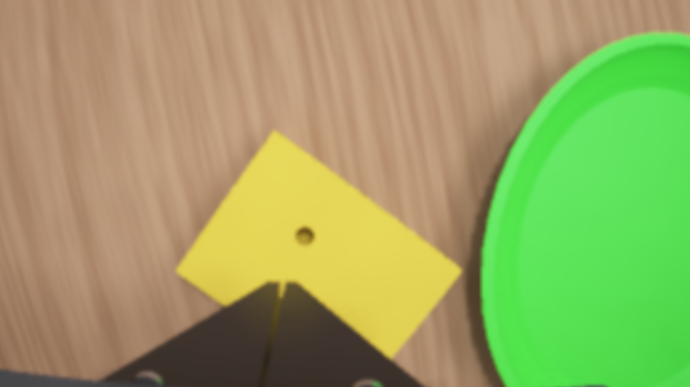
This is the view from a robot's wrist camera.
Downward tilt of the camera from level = 82 deg
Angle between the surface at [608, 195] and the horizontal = 0 deg
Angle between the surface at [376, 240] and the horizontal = 0 deg
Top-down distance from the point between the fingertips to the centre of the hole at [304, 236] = 1 centimetre
